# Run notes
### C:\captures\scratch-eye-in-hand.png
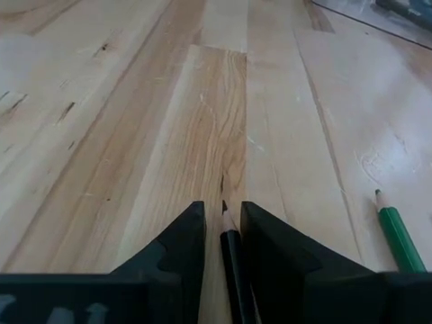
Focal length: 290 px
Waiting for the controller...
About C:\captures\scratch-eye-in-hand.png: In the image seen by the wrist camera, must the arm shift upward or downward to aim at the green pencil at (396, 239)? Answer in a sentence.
Per the wrist feed, pointing the jaws at the green pencil at (396, 239) needs a move down.
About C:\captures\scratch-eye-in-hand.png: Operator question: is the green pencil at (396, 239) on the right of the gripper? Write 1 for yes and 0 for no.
1
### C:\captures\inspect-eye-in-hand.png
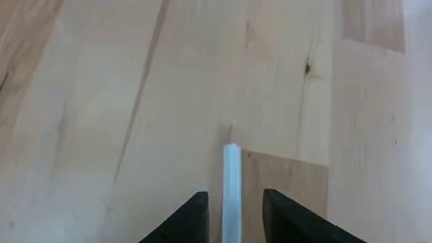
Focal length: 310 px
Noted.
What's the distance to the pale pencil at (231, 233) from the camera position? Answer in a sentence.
Measured from the camera, the pale pencil at (231, 233) is 11.7 centimetres away.
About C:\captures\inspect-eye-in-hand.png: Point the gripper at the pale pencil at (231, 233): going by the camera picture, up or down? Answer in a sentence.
To be aimed dead at the pale pencil at (231, 233), I should move in my camera view down.
